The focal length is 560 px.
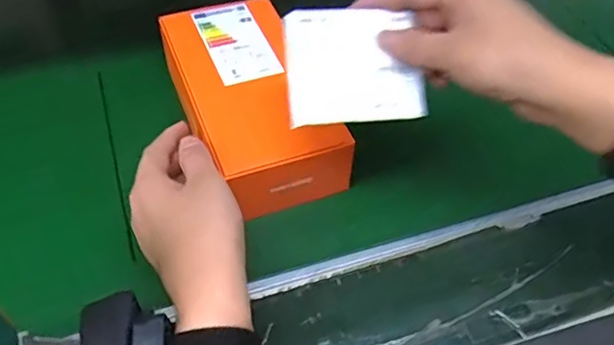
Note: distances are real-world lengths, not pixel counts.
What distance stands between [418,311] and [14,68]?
126.4cm

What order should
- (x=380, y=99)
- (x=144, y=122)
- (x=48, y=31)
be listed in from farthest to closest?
(x=48, y=31)
(x=144, y=122)
(x=380, y=99)

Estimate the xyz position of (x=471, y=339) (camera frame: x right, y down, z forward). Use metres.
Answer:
(0.108, 0.110, 0.363)

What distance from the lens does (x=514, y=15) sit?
1.062 ft

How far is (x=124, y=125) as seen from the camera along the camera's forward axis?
48.0 centimetres

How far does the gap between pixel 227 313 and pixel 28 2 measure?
124.9 centimetres

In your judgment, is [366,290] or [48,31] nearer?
[366,290]

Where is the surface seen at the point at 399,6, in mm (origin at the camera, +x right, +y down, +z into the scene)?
(60, -108, 366)

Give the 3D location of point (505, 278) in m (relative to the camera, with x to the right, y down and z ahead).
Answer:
(0.141, 0.075, 0.392)

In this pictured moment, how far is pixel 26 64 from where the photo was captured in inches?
53.18

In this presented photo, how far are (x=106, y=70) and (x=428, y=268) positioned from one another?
33.7cm

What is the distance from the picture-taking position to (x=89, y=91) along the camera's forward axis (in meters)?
0.52

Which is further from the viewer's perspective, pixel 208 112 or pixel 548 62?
pixel 208 112

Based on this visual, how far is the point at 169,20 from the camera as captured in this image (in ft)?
1.59

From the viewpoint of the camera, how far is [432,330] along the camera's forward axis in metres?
0.36

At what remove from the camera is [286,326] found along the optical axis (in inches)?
14.29

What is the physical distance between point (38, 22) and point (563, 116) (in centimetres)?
131.9

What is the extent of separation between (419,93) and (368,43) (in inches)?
1.85

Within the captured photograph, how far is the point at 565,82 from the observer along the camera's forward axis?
29.9cm

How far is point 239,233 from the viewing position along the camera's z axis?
334 mm

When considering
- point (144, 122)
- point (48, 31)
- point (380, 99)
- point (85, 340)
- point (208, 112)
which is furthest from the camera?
point (48, 31)

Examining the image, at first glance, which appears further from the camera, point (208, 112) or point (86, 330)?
point (208, 112)

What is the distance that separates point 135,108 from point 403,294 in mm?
274
